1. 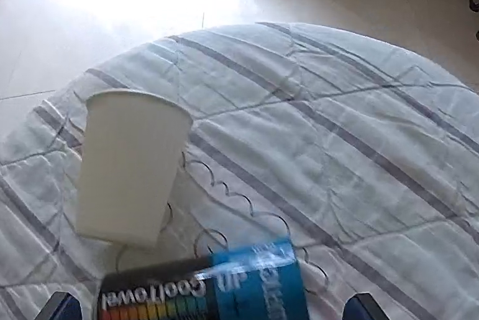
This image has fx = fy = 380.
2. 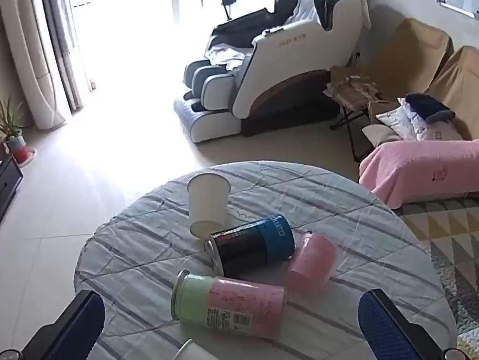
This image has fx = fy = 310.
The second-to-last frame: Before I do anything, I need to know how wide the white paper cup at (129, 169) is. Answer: 6.0 centimetres.
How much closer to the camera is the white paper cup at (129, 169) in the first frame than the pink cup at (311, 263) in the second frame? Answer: 15.8 centimetres.
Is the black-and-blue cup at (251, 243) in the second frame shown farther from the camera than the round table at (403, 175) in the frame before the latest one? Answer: Yes.
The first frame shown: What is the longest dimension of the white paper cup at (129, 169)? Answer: 9.0 centimetres.
